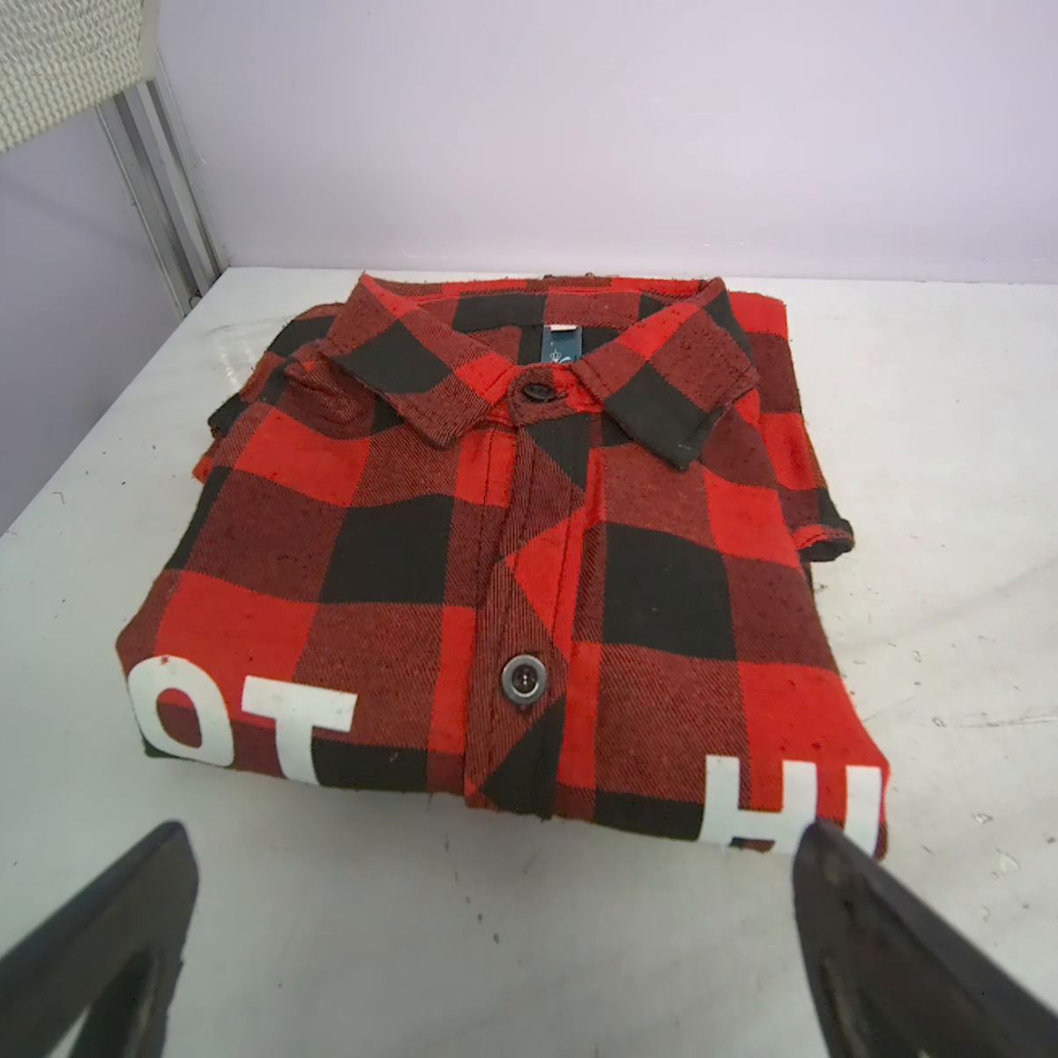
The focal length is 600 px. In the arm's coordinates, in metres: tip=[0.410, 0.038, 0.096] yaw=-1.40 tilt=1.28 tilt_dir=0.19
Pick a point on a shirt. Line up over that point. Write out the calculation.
Shirt: pixel (481, 592)
Going straight down, the gripper lands at: (513, 980)
Gap right in the image ≈ -0.006 m
Gap up in the image ≈ 0.074 m
Image right, in the arm's axes = (cos(yaw), sin(yaw)) = (cos(-1.40), sin(-1.40)) = (0.170, -0.985)
Image up, in the arm's axes = (-sin(yaw), cos(yaw)) = (0.985, 0.170)
Move = gap right · image right + gap up · image up = -0.006 · (0.170, -0.985) + 0.074 · (0.985, 0.170) = (0.072, 0.018) m
Goal = tip + move = (0.410, 0.038) + (0.072, 0.018) = (0.482, 0.056) m
Distance to move = √(0.072² + 0.018²) = 0.074 m
Already lined up (within 0.02 m)? 0.074 ≥ 0.02, so no
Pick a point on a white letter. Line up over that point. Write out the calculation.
White letter: pixel (299, 707)
Going straight down, the gripper lands at: (513, 980)
Gap right in the image ≈ -0.053 m
Gap up in the image ≈ 0.048 m
Image right, in the arm's axes = (cos(yaw), sin(yaw)) = (cos(-1.40), sin(-1.40)) = (0.170, -0.985)
Image up, in the arm's axes = (-sin(yaw), cos(yaw)) = (0.985, 0.170)
Move = gap right · image right + gap up · image up = -0.053 · (0.170, -0.985) + 0.048 · (0.985, 0.170) = (0.038, 0.060) m
Goal = tip + move = (0.410, 0.038) + (0.038, 0.060) = (0.448, 0.098) m
Distance to move = √(0.038² + 0.060²) = 0.071 m
Already lined up (within 0.02 m)? 0.071 ≥ 0.02, so no
